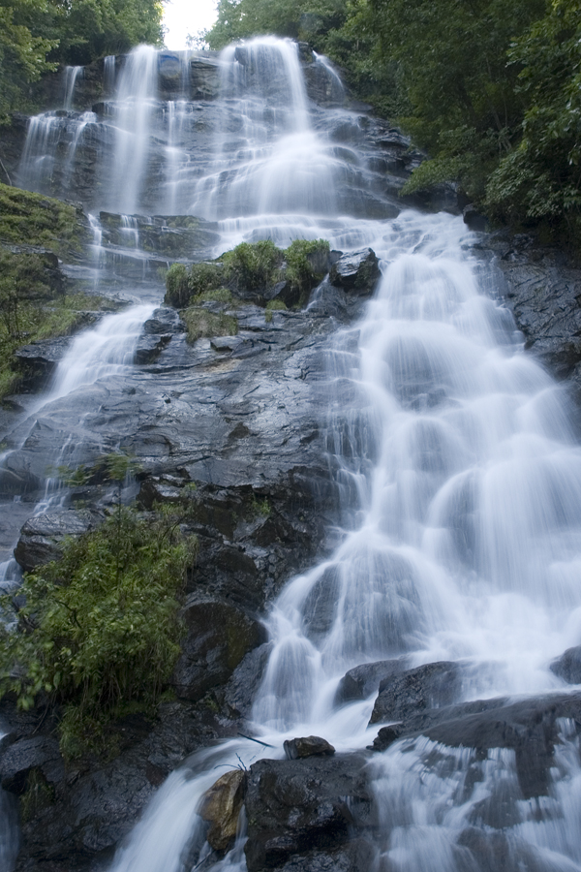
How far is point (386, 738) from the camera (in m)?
4.633
